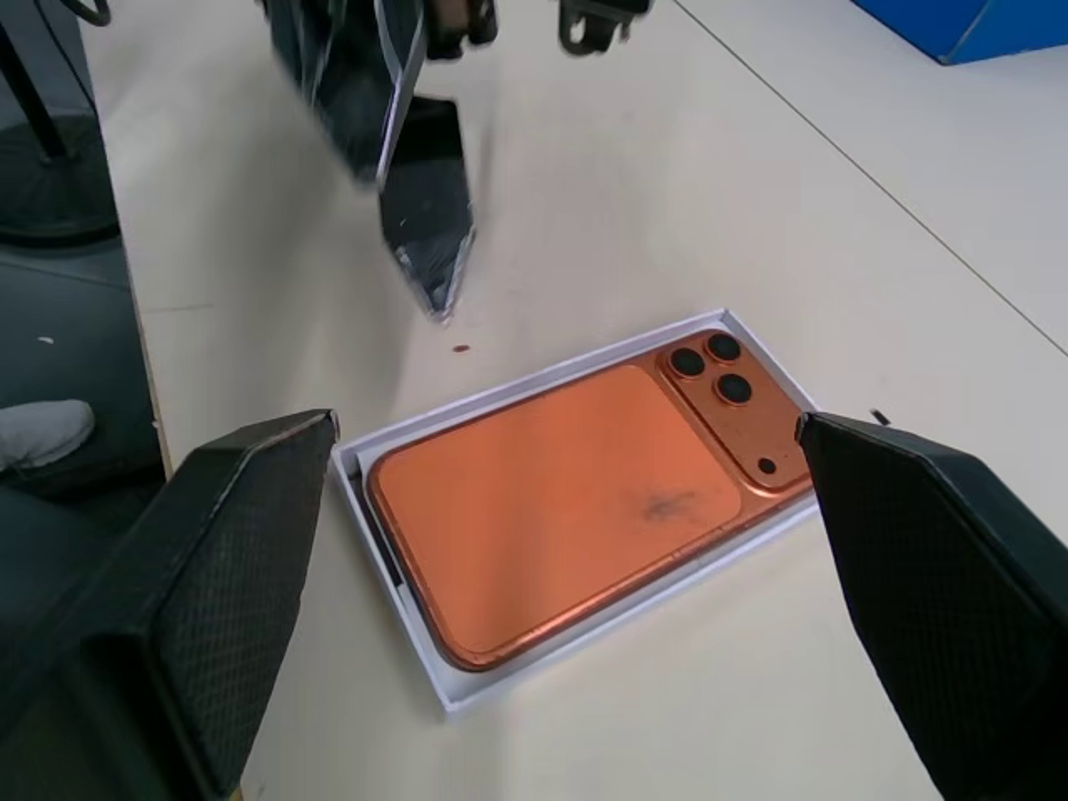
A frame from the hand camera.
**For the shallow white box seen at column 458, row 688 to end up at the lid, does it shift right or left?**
right

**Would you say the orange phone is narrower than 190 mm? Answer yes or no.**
yes

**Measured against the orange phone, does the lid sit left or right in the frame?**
right

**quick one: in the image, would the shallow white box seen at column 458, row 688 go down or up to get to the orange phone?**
up

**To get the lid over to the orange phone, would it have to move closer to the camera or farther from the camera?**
farther

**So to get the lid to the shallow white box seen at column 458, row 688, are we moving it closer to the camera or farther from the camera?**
farther

